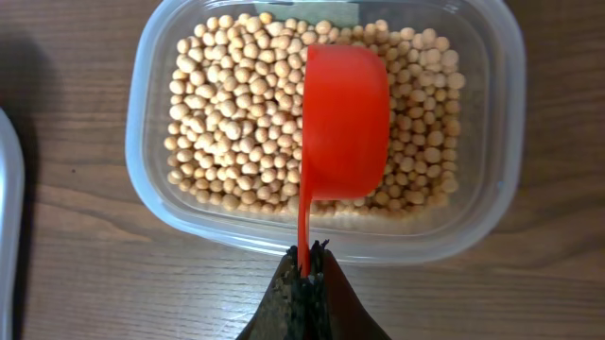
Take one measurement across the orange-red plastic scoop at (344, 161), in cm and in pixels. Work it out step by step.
Real size ≈ 2.9 cm
Opposite edges: (301, 160), (384, 163)
Size in pixels = √((384 − 301)² + (163 − 160)²) = 83 px
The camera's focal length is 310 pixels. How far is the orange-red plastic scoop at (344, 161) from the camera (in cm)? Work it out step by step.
Distance = focal length × real size ÷ size in pixels = 310 × 2.9 ÷ 83 = 10.8 cm
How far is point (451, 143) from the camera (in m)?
0.143
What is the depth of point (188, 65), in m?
0.146
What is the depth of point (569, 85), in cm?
17.4
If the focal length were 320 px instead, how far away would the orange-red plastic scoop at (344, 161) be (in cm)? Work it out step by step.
Distance = focal length × real size ÷ size in pixels = 320 × 2.9 ÷ 83 = 11.2 cm
